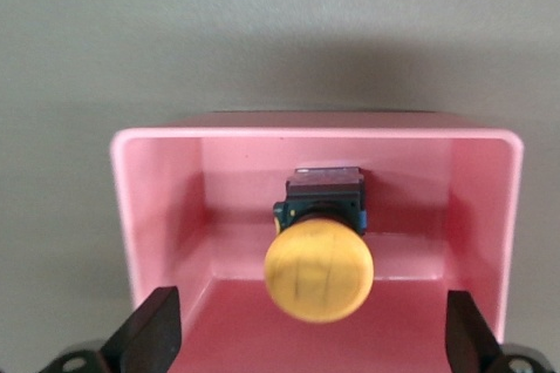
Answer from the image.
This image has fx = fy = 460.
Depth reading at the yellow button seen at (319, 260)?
The depth is 16.1 centimeters.

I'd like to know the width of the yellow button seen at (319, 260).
It measures about 3.8 centimeters.

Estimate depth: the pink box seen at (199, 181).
Maybe 23.0 centimeters.

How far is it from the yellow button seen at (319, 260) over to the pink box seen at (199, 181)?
Straight line: 9.7 centimeters.

